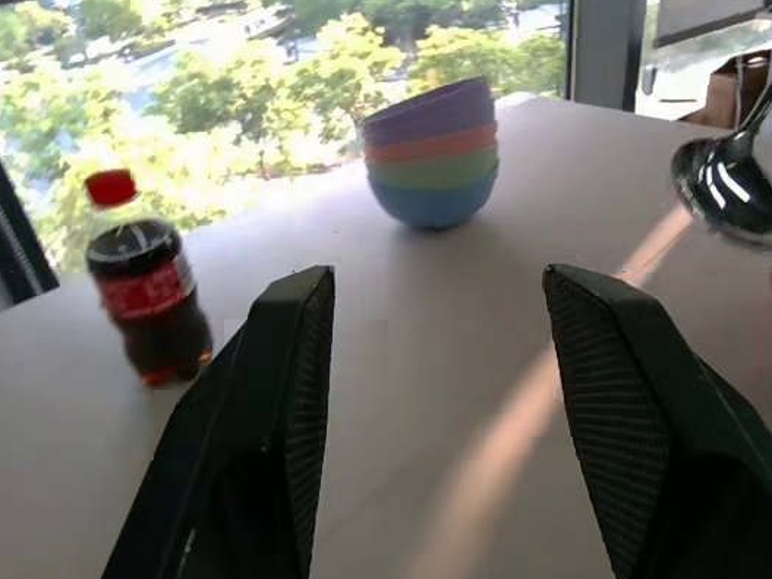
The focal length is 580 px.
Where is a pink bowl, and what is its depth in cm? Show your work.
Position in the image: (473, 138)
Endpoints: (367, 158), (495, 134)
Span in the image = sqrt((495 - 367)^2 + (158 - 134)^2) = 130 px
Actual span ≈ 10.5 cm
Distance from the camera = focal length * actual span / span in the image = 580 * 10.5 / 130 = 46.8 cm
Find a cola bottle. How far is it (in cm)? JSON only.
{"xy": [135, 257], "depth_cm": 30.9}
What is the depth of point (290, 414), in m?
0.06
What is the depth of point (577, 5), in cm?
122.9
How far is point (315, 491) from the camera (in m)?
0.07
